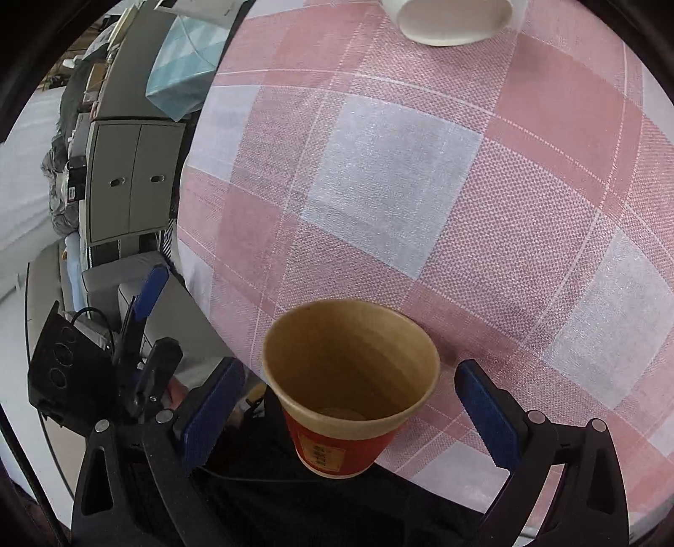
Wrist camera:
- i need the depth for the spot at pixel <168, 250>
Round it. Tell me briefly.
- Depth: 1.18 metres.
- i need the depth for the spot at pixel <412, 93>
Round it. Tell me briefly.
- Depth: 0.08 metres.
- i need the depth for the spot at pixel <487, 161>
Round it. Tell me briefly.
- Depth: 0.08 metres.
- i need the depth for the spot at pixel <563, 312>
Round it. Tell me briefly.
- Depth: 0.08 metres.
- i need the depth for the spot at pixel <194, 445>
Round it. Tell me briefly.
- Depth: 0.06 metres.
